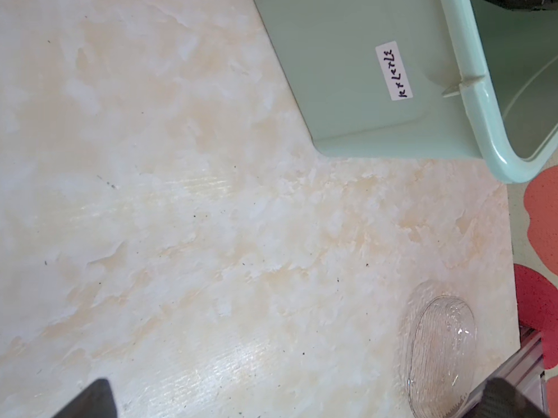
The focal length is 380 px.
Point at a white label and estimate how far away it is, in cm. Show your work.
Pixel: (393, 70)
Opposite edges: (385, 44), (402, 99)
Apparent size = sqrt((402 - 385)^2 + (99 - 44)^2) = 58 px
Physical size ≈ 3.7 cm
Distance = focal length * physical size / apparent size = 380 * 3.7 / 58 = 24.2 cm
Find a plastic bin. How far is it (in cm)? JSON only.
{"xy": [351, 26], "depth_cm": 26.7}
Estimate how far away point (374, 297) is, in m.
0.429
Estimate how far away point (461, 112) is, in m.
0.231
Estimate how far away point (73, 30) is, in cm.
25.8
